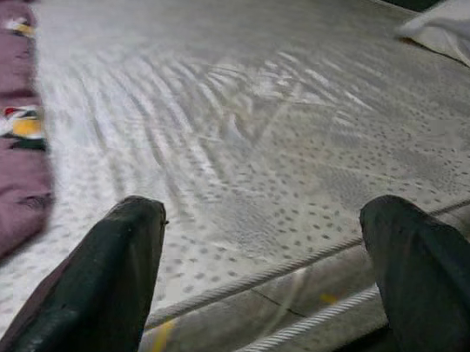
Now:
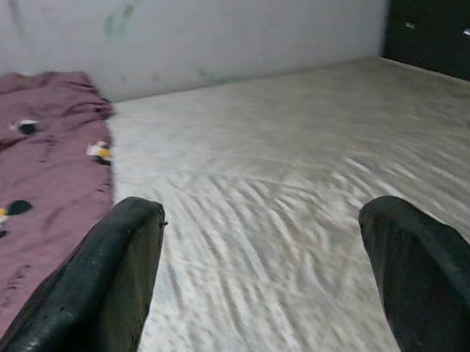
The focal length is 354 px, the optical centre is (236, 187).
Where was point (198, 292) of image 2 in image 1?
[122, 138]
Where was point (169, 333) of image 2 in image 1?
[90, 165]
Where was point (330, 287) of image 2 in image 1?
[249, 136]
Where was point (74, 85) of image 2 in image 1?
out of view
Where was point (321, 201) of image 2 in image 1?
[251, 80]
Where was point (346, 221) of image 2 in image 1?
[272, 94]
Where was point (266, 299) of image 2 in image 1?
[188, 143]
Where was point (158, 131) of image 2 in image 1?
[89, 19]
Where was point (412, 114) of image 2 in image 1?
[345, 26]
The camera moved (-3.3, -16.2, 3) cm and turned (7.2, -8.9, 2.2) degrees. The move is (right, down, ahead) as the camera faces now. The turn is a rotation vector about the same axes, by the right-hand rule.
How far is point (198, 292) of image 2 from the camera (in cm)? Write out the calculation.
Same point in image 1: (122, 138)
Lens distortion: small
Without the rotation = (122, 138) rotated by (-7.2, 8.9, -2.2) degrees = (180, 187)
Parallax in y = 187 - 292 = -105 px
Pixels from centre = 187 - 187 = 0 px
Depth = (focal length * move down - pixels from centre * move ahead) / parallax = (354 * (-16.2) - 0 * 3) / (-105) = (-5734.8 - 0) / (-105) = -5734.8 / (-105) = 54.6 cm
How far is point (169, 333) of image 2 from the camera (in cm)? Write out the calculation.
Same point in image 1: (90, 165)
Lens distortion: small
Without the rotation = (90, 165) rotated by (-7.2, 8.9, -2.2) degrees = (151, 214)
Parallax in y = 214 - 333 = -119 px
Pixels from centre = 214 - 187 = 27 px
Depth = (focal length * move down - pixels from centre * move ahead) / parallax = (354 * (-16.2) - 27 * 3) / (-119) = (-5734.8 - 81) / (-119) = -5815.8 / (-119) = 48.9 cm
